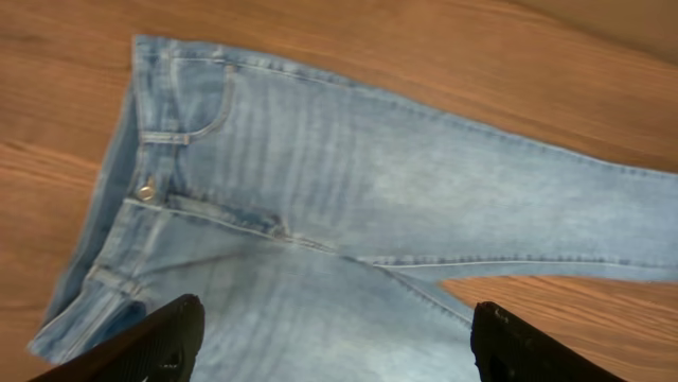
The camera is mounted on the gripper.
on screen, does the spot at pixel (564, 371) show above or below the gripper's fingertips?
Below.
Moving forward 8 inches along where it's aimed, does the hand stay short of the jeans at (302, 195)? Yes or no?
Yes.
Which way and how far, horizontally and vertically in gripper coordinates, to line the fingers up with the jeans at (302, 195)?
Left by 4.6 centimetres and down by 11.9 centimetres.
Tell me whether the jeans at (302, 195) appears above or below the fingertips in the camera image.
Above.
